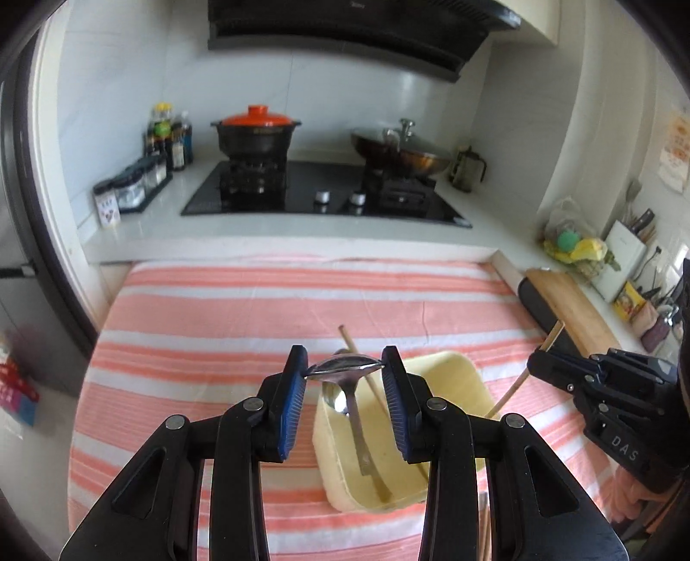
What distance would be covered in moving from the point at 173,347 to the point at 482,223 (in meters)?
0.842

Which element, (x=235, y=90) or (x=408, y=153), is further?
(x=235, y=90)

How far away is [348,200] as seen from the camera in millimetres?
657

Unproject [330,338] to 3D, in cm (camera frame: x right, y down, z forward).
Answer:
(-1.8, 8.0, 39.7)

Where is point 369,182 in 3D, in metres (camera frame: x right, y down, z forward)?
(0.083, -0.319, 0.778)

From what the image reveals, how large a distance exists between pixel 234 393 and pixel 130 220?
49.2cm

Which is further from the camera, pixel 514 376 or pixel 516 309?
pixel 516 309

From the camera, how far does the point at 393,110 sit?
0.853 metres

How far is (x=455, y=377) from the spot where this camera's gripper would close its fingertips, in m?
0.185

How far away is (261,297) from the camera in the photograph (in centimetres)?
43.7

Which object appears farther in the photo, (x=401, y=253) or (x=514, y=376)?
(x=401, y=253)

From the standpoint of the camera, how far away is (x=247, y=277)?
0.466 m

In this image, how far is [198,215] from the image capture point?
1.667 feet

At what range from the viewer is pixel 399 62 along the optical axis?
2.164 feet

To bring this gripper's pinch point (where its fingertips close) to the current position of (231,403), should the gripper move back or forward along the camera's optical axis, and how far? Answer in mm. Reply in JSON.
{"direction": "forward", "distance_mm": 159}

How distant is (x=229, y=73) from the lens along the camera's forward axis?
2.110 feet

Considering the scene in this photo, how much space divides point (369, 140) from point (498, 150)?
58.1 cm

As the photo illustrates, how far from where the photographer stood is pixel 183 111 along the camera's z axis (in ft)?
2.236

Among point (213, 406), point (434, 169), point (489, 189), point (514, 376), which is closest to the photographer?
point (213, 406)

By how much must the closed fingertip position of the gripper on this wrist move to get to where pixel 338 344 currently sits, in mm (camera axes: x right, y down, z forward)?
(-7, 52, 260)

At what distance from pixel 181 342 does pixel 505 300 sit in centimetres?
66.0

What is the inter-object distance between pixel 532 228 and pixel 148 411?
3.464ft

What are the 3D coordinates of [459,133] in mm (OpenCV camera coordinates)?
(506, -660, 937)

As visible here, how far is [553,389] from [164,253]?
0.813 m

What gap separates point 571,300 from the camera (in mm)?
469

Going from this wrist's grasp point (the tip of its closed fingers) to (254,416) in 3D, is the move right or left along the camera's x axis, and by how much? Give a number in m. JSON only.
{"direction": "left", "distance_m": 0.026}

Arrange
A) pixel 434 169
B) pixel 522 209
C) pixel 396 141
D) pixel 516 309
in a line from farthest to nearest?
1. pixel 522 209
2. pixel 434 169
3. pixel 396 141
4. pixel 516 309
